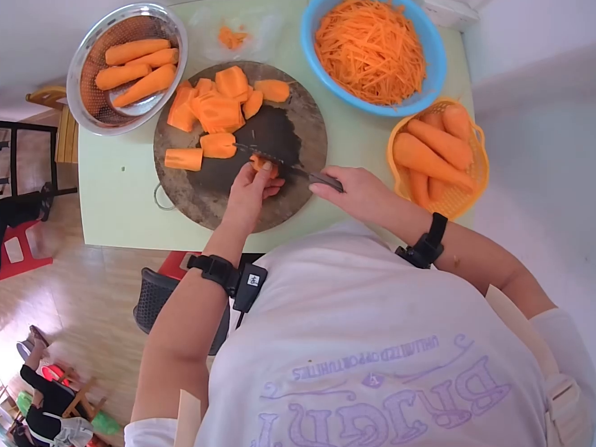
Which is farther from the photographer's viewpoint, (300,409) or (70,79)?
(70,79)

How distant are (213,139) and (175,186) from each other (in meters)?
0.122

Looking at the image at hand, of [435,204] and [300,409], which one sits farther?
[435,204]

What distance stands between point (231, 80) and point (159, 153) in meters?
0.206

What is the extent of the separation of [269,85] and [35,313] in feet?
7.168

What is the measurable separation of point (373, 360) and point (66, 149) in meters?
1.387

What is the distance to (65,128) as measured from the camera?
873 millimetres

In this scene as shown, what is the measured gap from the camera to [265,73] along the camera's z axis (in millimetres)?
471

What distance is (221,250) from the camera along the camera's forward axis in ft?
1.224

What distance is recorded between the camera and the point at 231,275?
368 mm

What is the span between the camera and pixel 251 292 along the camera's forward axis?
36.9 centimetres

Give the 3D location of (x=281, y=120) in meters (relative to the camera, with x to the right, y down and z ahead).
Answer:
(-0.027, -0.194, 0.494)

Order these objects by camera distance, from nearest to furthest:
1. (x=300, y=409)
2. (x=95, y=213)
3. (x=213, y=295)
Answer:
(x=300, y=409)
(x=213, y=295)
(x=95, y=213)

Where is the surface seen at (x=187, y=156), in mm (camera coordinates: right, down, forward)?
(-213, -130, 491)

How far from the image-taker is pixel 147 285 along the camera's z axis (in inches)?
33.75

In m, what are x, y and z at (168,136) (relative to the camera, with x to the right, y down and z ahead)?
(-0.252, -0.171, 0.480)

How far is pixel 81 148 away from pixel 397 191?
0.719m

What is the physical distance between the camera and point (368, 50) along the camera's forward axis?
40.5 cm

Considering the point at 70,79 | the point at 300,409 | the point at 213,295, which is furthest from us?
the point at 70,79

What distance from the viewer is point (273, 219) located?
20.91 inches

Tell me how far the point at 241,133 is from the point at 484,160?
0.516m

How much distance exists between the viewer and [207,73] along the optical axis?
0.460 metres
